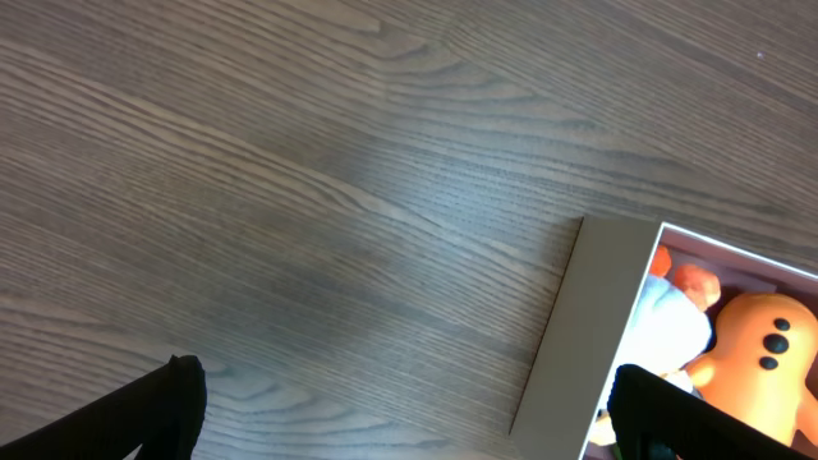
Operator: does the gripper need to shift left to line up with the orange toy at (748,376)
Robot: no
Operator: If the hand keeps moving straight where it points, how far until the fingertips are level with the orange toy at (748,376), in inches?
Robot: 6.0
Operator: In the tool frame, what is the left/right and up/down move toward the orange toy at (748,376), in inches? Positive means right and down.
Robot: (9.7, 6.1)
